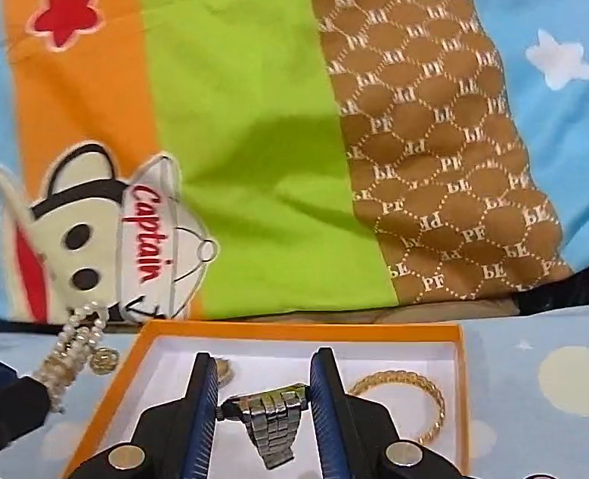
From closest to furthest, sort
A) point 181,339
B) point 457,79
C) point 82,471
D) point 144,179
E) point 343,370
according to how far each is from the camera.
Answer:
point 82,471 < point 343,370 < point 181,339 < point 457,79 < point 144,179

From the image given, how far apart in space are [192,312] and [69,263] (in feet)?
0.378

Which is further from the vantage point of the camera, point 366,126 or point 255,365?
point 366,126

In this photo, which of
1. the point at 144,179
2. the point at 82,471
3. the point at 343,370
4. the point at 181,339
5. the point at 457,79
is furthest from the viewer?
the point at 144,179

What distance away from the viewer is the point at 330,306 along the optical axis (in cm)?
35.7

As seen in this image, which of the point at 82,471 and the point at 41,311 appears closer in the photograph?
the point at 82,471

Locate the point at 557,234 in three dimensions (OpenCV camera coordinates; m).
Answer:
(0.181, -0.005, 0.286)

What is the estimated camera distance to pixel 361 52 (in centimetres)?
34.9

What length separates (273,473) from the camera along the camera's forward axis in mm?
231

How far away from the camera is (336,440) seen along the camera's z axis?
85mm

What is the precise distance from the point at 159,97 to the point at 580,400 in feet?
1.228

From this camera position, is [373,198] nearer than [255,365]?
No

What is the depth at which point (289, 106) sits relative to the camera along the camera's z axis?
1.142 ft

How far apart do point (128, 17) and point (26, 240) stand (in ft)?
0.711

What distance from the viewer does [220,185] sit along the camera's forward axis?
37.5 centimetres

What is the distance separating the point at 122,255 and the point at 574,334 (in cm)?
35.0

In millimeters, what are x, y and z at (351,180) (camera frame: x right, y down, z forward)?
(45, -46, 366)

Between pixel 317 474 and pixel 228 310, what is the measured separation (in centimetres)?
16.7

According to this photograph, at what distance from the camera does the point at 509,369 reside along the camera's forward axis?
25.5 centimetres

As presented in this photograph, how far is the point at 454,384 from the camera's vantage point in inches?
9.81

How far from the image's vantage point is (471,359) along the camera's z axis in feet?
0.884

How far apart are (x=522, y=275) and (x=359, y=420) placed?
265 millimetres

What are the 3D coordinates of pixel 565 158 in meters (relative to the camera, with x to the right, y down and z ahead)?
(0.209, -0.063, 0.314)
